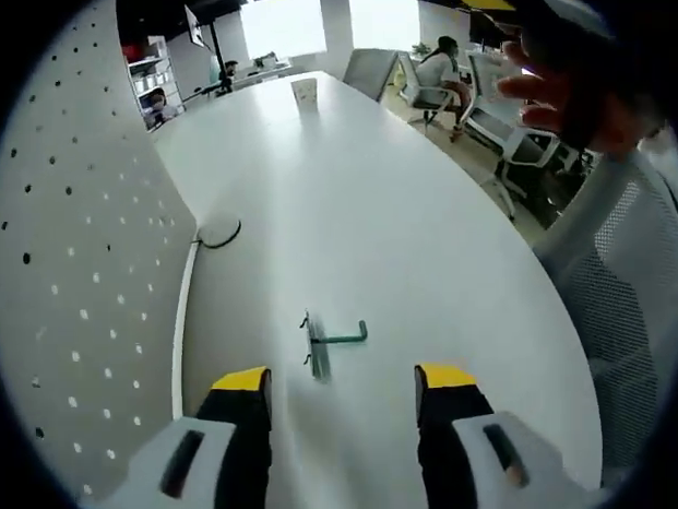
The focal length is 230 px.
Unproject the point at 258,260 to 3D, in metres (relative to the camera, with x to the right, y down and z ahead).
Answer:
(-0.076, 0.005, 0.208)

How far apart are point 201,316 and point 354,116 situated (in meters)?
0.467

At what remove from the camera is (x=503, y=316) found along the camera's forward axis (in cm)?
14.8

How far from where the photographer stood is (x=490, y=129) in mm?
959

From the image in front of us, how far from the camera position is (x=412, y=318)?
0.524ft

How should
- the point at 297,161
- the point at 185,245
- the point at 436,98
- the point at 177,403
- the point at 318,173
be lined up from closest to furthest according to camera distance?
the point at 177,403, the point at 185,245, the point at 318,173, the point at 297,161, the point at 436,98

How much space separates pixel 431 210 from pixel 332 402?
204 mm

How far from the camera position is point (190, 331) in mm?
165

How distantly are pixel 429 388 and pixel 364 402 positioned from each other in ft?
0.212

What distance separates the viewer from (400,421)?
11.5 centimetres

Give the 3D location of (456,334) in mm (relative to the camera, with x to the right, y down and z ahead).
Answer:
(87, 58, 147)

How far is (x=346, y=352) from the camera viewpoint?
0.488 feet

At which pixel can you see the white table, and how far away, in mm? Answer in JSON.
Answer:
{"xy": [370, 213], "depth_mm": 233}

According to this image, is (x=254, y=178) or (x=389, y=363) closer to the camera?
(x=389, y=363)

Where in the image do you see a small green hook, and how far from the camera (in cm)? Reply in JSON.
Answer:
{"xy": [334, 340], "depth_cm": 14.7}

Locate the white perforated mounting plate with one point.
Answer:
(75, 268)

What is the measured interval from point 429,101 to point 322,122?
1808 millimetres

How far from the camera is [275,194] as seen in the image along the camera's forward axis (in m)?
0.270

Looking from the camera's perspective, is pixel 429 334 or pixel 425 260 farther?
pixel 425 260

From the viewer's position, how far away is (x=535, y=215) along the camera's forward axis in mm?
1191

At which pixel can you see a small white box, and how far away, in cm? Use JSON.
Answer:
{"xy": [305, 91], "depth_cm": 47.9}
